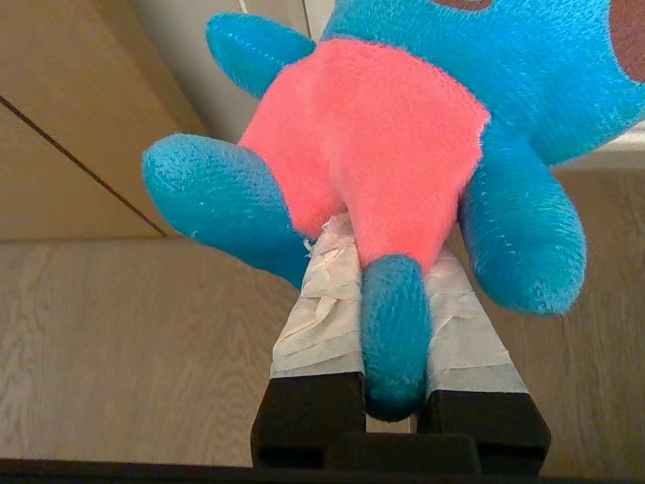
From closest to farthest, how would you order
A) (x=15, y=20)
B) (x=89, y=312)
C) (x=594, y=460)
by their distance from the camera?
(x=15, y=20)
(x=594, y=460)
(x=89, y=312)

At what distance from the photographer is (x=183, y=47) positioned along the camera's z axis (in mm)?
514

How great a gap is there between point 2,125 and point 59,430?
18.46 inches

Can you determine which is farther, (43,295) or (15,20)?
(43,295)

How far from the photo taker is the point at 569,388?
604mm

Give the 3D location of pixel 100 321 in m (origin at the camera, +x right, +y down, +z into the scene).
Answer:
(-0.368, 0.133, 0.734)

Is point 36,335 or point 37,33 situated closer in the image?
point 37,33

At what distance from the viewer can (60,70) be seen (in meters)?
0.399

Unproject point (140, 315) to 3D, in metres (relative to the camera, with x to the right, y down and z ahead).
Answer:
(-0.299, 0.122, 0.728)

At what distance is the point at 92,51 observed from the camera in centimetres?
37.8

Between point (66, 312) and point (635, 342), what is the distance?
908 millimetres

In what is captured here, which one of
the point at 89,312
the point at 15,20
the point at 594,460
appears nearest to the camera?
the point at 15,20

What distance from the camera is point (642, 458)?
56.2cm

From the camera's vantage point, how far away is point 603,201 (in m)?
0.698

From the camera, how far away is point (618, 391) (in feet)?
1.949

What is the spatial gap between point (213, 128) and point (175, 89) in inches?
7.41

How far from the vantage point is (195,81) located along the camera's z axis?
56.6 centimetres

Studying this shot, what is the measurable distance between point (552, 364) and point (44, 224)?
81.7 centimetres

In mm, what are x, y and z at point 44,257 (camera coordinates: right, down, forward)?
(-495, 29, 793)

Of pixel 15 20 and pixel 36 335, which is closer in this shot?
pixel 15 20

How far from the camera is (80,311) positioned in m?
0.745

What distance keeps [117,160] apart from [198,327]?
296mm

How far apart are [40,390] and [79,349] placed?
0.084 m
